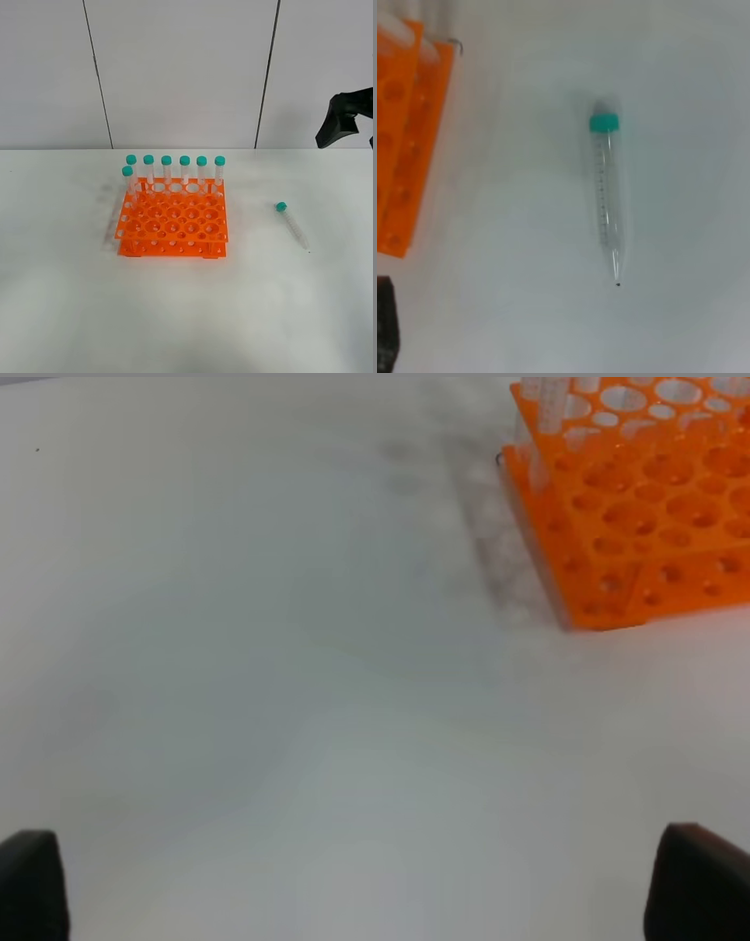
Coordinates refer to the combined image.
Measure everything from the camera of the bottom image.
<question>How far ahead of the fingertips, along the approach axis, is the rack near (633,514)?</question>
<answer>314 mm.</answer>
